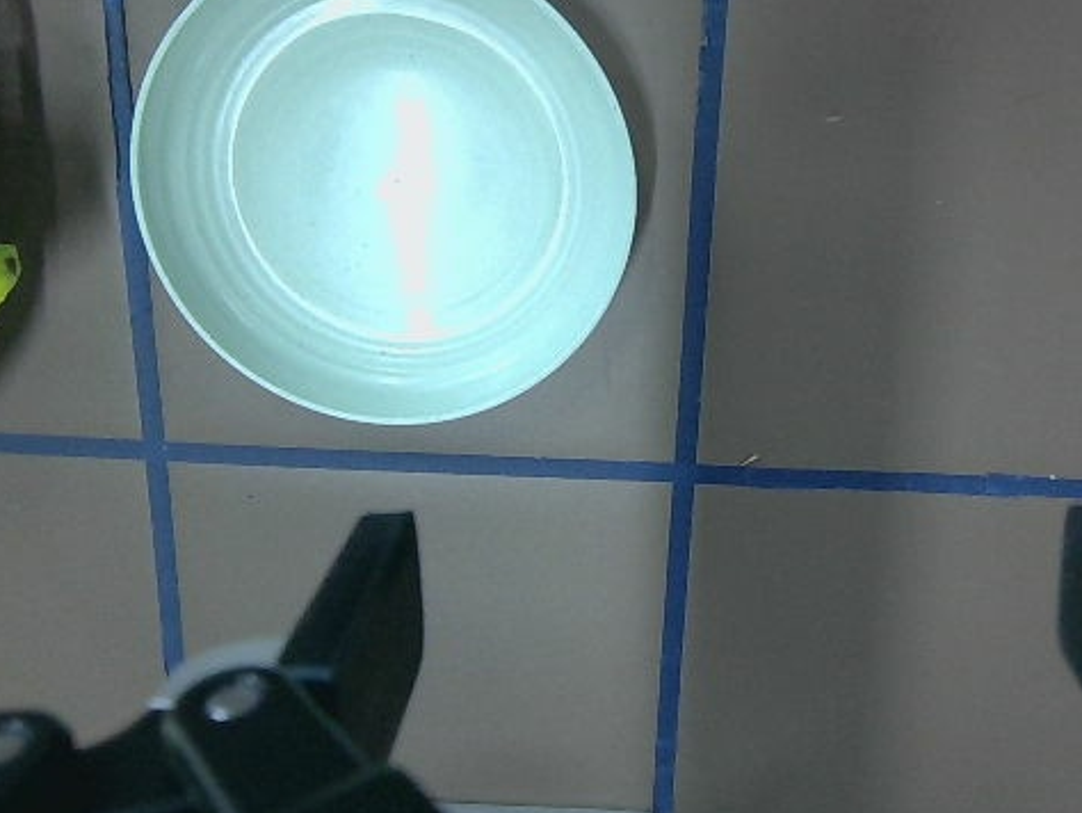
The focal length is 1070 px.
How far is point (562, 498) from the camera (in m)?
0.489
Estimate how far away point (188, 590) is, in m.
0.505
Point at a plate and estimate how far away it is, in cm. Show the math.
Pixel: (382, 158)
Edge pixels: (212, 347), (551, 8)
Span in the image = sqrt((551 - 212)^2 + (347 - 8)^2) = 479 px
Physical span: about 19.7 cm
Distance = focal length * physical span / span in the image = 1070 * 19.7 / 479 = 44.0 cm
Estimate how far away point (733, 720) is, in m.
0.525
